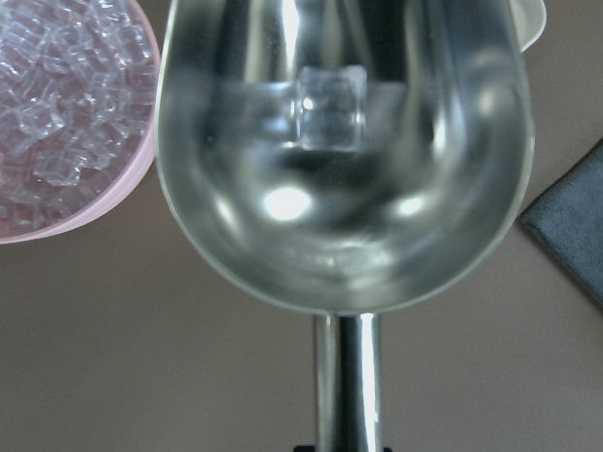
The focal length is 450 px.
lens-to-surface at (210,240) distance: 116 mm
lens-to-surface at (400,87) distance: 127 mm
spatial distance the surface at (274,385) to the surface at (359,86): 281 mm
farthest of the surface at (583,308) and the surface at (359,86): the surface at (583,308)
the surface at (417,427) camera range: 350 mm
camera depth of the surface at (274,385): 353 mm
